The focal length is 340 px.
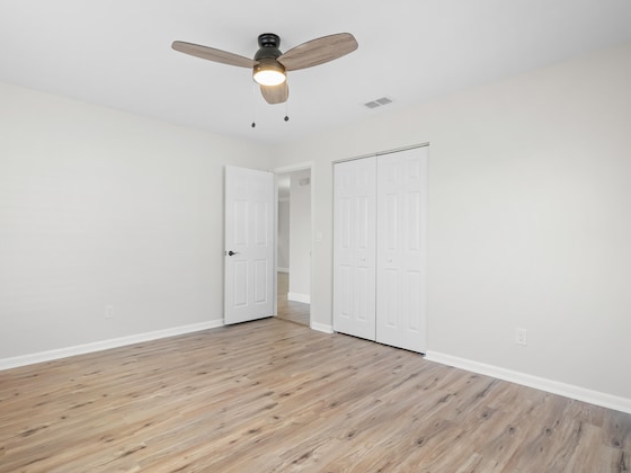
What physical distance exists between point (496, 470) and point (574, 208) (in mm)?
2018

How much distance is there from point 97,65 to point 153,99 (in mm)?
710

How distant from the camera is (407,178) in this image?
12.4ft

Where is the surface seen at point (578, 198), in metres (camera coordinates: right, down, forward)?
(2.05, -0.29, 2.76)

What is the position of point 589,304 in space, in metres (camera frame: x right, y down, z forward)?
(2.09, 0.52, 2.71)

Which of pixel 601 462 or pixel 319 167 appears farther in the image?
pixel 319 167

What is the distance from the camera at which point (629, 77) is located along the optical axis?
2571 millimetres

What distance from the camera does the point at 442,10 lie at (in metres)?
2.15

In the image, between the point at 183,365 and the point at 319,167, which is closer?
the point at 183,365

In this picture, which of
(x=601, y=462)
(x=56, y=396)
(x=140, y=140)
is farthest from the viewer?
(x=140, y=140)

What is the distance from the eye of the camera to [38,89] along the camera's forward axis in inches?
126

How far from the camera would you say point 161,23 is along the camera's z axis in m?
2.21

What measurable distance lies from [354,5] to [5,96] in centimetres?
327

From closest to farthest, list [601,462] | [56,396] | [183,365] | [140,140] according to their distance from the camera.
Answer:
[601,462]
[56,396]
[183,365]
[140,140]

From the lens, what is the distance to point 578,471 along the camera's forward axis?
6.26 feet

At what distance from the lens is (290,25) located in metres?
2.24

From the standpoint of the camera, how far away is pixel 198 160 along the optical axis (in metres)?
4.49

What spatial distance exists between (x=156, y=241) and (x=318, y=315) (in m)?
2.28

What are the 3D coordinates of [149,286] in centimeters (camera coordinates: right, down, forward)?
(-199, 60, 402)

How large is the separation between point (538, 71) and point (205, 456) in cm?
374

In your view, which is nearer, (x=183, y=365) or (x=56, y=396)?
(x=56, y=396)

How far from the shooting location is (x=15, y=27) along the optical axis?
224 cm

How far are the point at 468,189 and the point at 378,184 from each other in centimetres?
103
